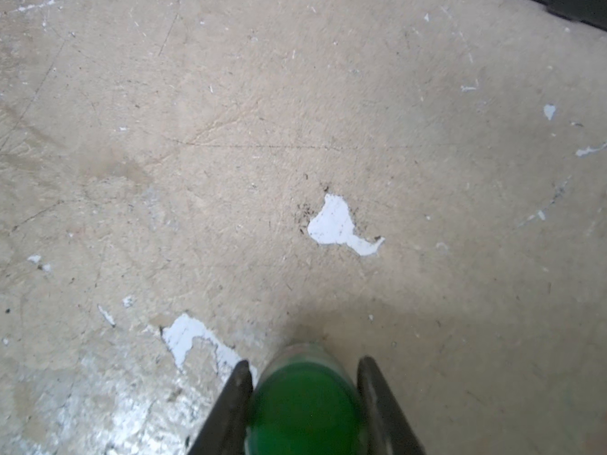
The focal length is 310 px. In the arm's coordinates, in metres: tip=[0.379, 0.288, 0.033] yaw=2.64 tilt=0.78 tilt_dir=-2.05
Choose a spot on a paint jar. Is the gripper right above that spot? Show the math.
Paint jar: pixel (304, 413)
Spot straight below the gripper: (302, 378)
Gap right in the picture ≈ 0.000 m
Gap up in the picture ≈ -0.004 m
Picture right, in the arm's axes = (cos(yaw), sin(yaw)) = (cos(2.64), sin(2.64)) = (-0.877, 0.481)
Picture up, in the arm's axes = (-sin(yaw), cos(yaw)) = (-0.481, -0.877)
Move = gap right × picture right + gap up × picture up = 0.000 × (-0.877, 0.481) + (-0.004) × (-0.481, -0.877) = (0.002, 0.004) m
Goal = tip + move = (0.379, 0.288) + (0.002, 0.004) = (0.381, 0.292) m
Distance to move = √(0.002² + 0.004²) = 0.004 m
Lined up (within 0.02 m)? 0.004 < 0.02, so yes
